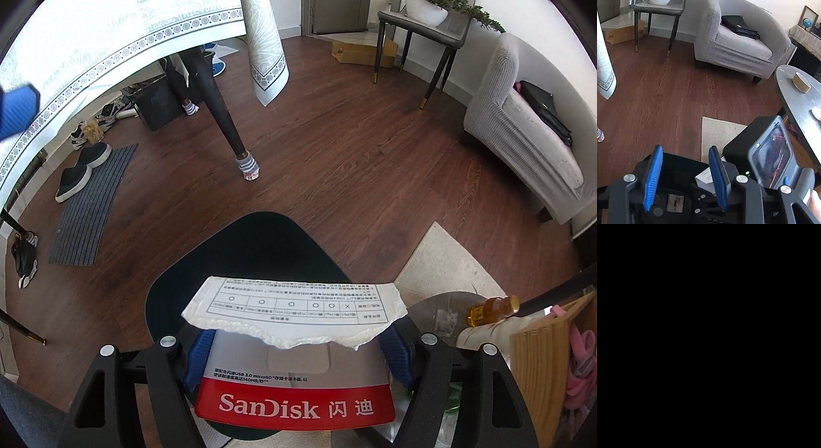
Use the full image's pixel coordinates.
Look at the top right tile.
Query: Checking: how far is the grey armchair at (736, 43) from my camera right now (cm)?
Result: 101.4 centimetres.
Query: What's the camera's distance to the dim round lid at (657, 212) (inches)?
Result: 18.2 inches.
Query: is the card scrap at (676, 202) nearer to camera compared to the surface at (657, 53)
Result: Yes.
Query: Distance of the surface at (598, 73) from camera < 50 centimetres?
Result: Yes.
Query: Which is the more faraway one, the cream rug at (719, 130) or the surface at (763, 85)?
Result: The surface at (763, 85).
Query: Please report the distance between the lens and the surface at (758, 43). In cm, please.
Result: 112.3 centimetres.
